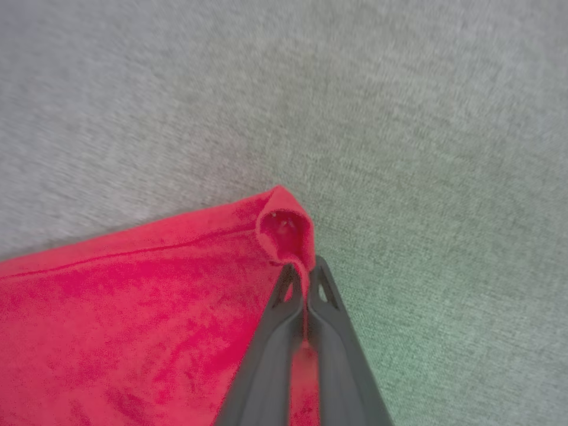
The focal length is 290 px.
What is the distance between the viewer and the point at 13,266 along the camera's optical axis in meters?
0.119

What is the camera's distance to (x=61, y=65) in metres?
0.118

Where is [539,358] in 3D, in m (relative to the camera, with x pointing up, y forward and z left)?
(-0.065, 0.121, -0.114)

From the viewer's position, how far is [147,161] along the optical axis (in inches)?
4.63

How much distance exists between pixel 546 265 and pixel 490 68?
89 millimetres

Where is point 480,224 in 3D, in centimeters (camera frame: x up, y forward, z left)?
(-0.5, 11.8, -8.3)

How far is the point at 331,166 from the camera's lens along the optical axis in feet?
0.384

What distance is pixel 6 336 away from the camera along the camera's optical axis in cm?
12.1

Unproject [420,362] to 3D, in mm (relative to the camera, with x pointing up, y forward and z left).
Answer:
(-64, 121, -59)

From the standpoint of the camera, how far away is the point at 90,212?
0.389 ft

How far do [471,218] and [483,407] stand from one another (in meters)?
0.086

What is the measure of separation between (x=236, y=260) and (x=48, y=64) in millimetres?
109

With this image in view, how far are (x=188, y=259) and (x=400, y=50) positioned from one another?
0.121 metres

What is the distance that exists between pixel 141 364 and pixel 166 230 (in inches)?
2.18

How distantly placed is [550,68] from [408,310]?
0.411 ft

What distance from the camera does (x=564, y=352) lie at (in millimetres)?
121

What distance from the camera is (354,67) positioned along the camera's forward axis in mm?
117

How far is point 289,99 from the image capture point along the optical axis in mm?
117
